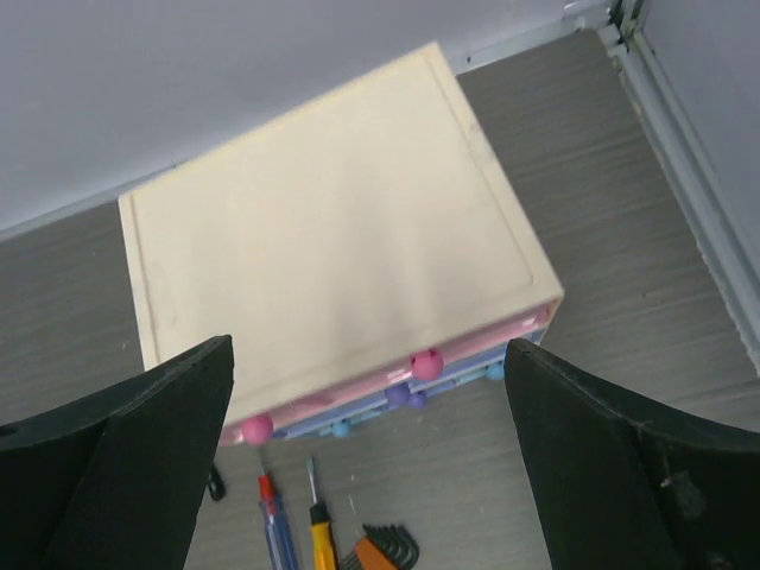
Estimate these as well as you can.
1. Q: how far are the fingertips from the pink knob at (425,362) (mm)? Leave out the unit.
112
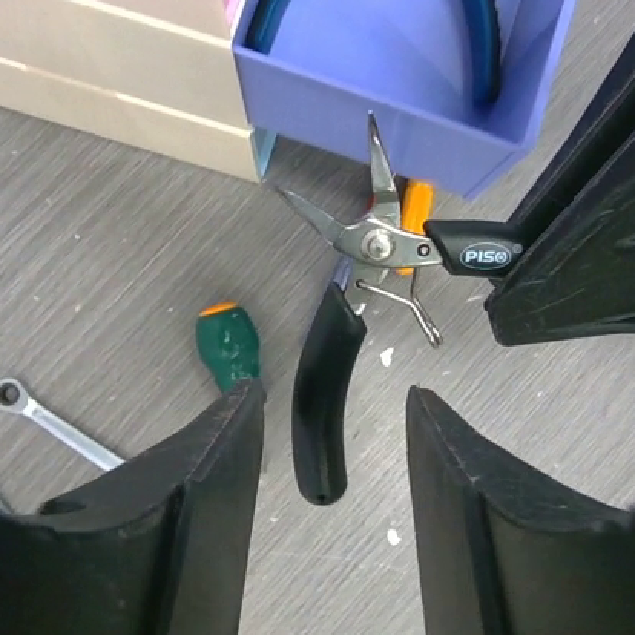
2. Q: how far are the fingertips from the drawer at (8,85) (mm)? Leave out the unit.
272
